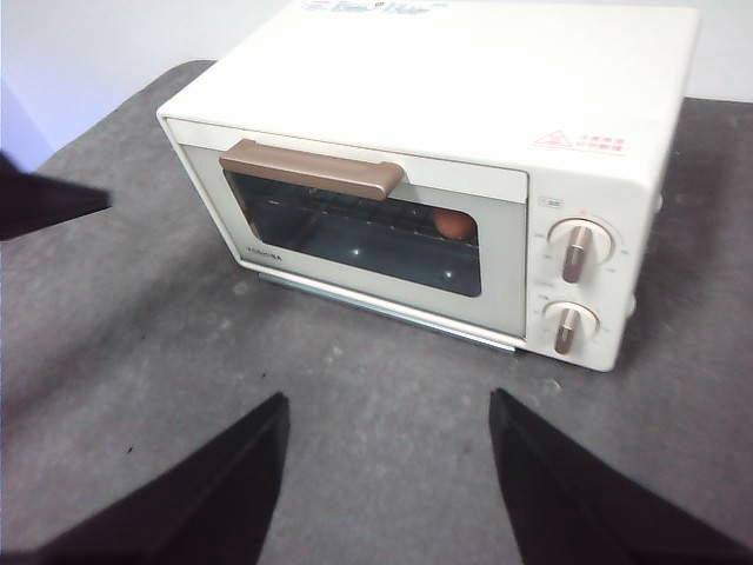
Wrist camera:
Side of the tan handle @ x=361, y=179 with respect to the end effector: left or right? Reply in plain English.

Pretty sure it's left.

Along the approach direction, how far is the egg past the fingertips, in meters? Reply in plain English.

0.283 m along the approach axis.

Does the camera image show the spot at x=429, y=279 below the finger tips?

No.

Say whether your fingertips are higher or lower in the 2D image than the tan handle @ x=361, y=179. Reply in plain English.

In the 2D image, the fingertips appear lower than the tan handle @ x=361, y=179.

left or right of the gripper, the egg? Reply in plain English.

Right, I think.

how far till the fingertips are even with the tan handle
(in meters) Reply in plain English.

Around 0.227 m forward.

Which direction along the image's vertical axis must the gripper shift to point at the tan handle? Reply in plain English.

Needs to go up.

